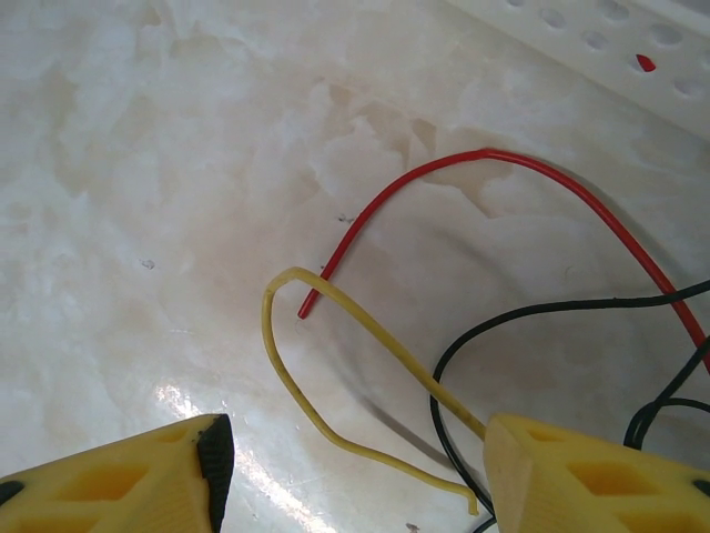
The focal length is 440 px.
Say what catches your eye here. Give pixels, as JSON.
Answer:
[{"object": "black cable", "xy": [533, 312]}, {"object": "red cable", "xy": [533, 166]}]

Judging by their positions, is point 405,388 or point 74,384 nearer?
point 405,388

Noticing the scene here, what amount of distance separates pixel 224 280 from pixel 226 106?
0.235 ft

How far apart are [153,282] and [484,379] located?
0.13 m

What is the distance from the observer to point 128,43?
0.623 ft

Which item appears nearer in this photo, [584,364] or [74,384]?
[584,364]

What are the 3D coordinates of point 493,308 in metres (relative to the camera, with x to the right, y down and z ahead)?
(0.048, 0.013, 0.151)

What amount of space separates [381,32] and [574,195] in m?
0.10

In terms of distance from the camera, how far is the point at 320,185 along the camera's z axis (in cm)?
16.7

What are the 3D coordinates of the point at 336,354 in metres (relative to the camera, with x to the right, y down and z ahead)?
(-0.007, 0.030, 0.158)

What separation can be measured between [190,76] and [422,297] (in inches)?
5.25

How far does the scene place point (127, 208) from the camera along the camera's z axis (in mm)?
180

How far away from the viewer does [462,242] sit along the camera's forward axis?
0.15m

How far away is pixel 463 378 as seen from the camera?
0.15 m

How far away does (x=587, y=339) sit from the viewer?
0.475ft

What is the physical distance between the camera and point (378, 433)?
15.3 centimetres

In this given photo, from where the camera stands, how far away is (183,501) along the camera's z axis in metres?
0.07
